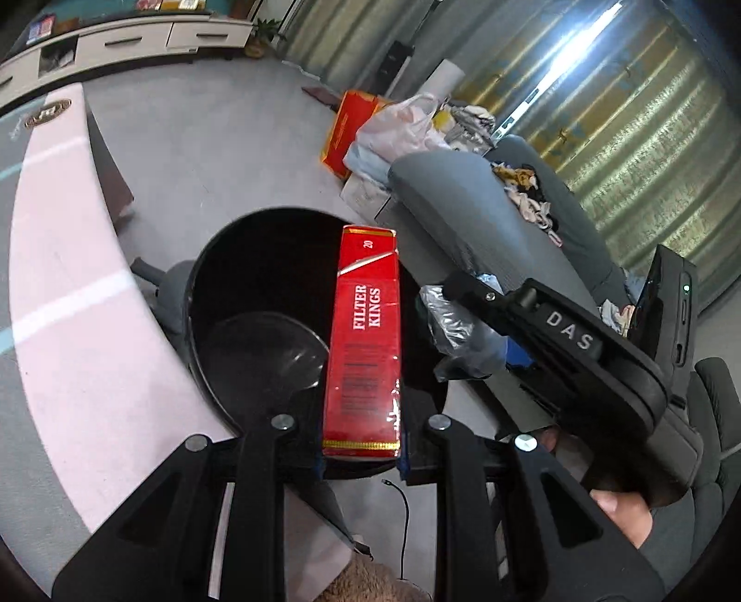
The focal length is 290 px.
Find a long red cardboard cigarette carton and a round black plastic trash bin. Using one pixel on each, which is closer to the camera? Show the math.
Long red cardboard cigarette carton: at (364, 352), depth ≈ 9.2 cm
Round black plastic trash bin: at (260, 297), depth ≈ 33.5 cm
Comparison: 9.2 < 33.5
Closer: long red cardboard cigarette carton
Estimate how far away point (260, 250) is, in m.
0.260
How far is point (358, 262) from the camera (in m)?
0.110
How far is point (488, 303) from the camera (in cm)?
14.4
